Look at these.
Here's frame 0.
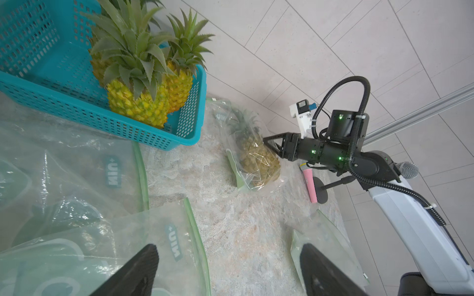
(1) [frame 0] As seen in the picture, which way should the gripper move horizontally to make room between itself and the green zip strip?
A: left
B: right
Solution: B: right
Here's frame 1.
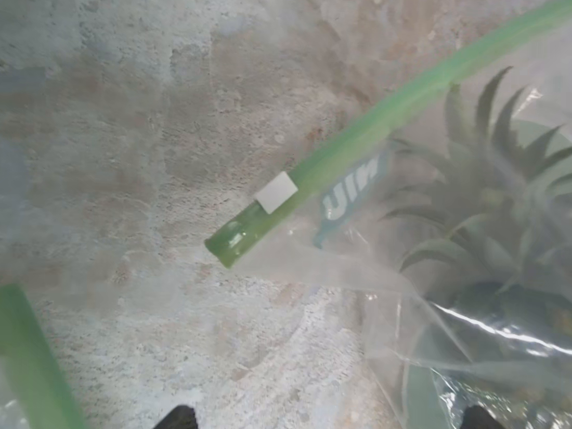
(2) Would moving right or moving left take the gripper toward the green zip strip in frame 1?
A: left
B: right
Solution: A: left
